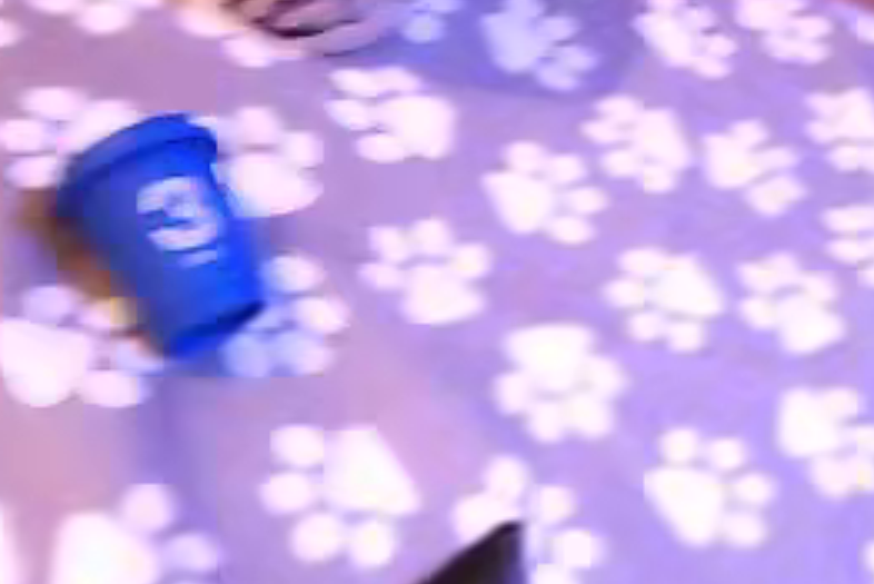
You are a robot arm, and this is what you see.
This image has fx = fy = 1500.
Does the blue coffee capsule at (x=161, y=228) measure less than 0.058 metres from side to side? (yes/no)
yes
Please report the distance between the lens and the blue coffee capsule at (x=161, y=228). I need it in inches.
about 11.8 inches
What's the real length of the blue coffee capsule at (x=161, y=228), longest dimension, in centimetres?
about 4.6 centimetres
